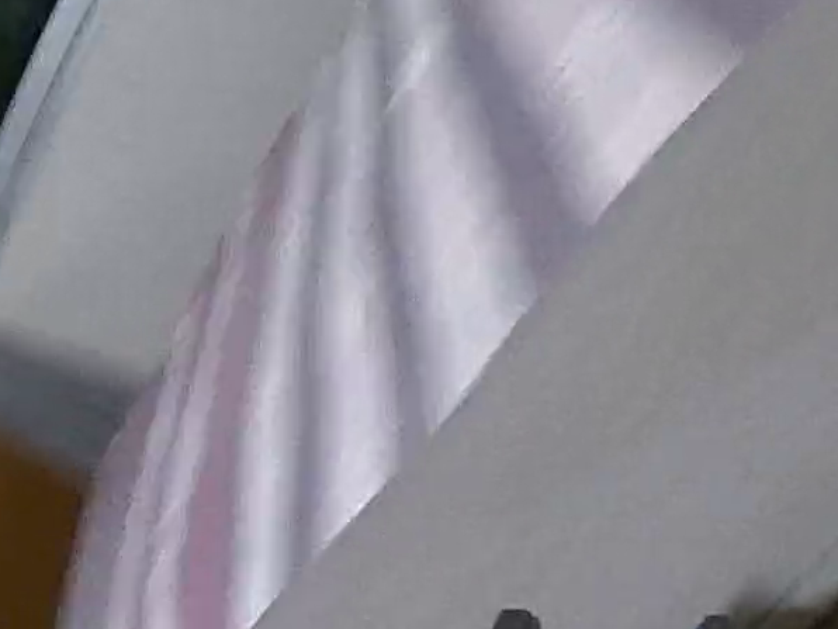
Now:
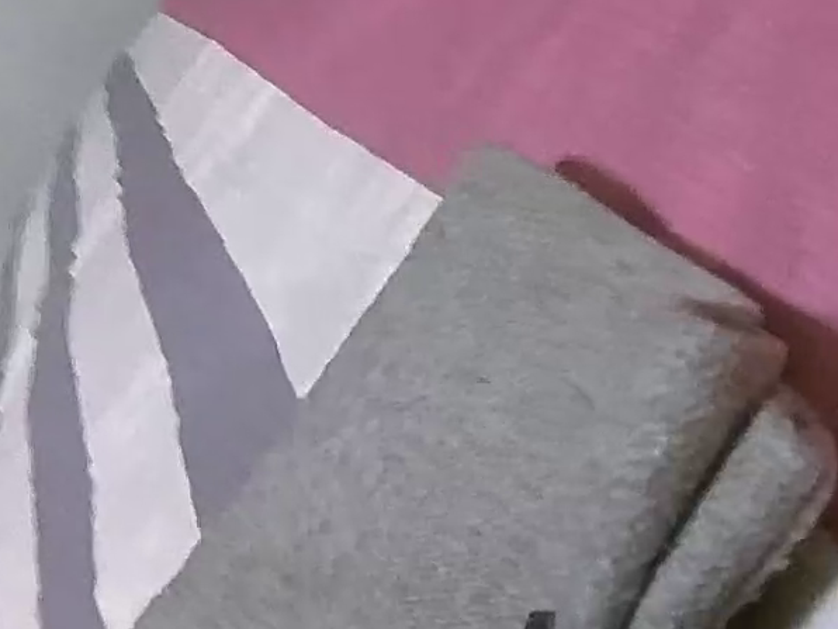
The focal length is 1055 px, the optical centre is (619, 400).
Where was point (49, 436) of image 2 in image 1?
[469, 113]
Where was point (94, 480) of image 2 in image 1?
[540, 124]
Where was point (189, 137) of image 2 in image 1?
out of view
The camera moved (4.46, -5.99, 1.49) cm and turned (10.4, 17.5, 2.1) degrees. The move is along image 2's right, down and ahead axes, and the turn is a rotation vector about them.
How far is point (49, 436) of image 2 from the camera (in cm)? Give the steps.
In image 1: (469, 113)
Lens distortion: too large to triangulate
Depth by eye ≈ 42.8 cm
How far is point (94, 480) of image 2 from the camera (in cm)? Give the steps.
In image 1: (540, 124)
Lens distortion: too large to triangulate
Depth by eye ≈ 35.1 cm
